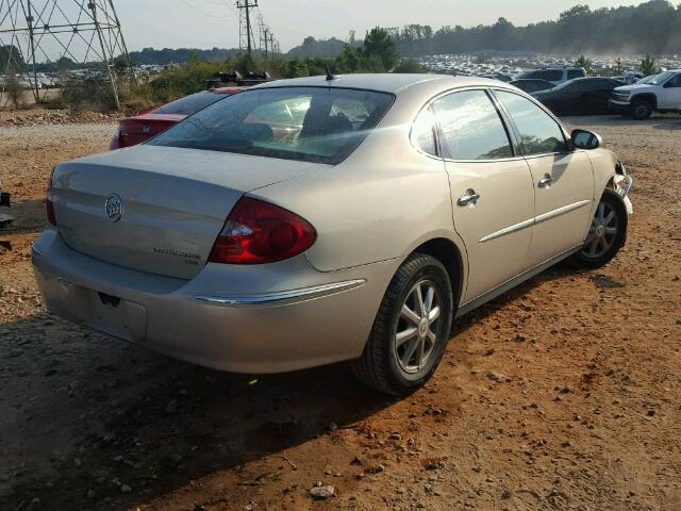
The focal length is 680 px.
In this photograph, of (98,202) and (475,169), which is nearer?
(98,202)

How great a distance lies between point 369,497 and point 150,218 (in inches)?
57.3

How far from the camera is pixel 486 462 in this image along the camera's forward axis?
2.92 meters

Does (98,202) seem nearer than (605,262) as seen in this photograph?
Yes

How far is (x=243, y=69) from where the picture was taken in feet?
117

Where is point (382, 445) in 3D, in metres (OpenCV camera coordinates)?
(0.19, 0.85, 3.04)

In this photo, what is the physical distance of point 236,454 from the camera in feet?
9.77

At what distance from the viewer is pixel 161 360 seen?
152 inches

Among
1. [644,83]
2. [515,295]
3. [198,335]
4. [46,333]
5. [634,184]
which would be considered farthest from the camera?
[644,83]

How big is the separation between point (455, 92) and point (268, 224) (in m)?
1.77

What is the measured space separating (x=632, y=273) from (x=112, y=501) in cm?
446

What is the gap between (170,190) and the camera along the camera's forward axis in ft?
9.36

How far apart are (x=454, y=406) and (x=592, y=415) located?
658 mm

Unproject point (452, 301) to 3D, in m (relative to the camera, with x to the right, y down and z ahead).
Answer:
(0.60, 0.25, 3.66)

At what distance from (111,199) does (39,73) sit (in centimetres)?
3309

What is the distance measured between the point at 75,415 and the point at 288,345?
122 cm

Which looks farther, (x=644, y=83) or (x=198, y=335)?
(x=644, y=83)

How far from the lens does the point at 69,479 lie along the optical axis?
2.78 m

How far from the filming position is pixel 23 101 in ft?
86.5

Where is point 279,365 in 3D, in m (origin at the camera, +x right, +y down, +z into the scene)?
(-0.26, 0.46, 2.84)

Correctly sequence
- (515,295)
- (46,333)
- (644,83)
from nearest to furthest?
(46,333)
(515,295)
(644,83)

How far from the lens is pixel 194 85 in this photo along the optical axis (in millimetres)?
31891

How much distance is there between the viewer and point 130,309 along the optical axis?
289 centimetres
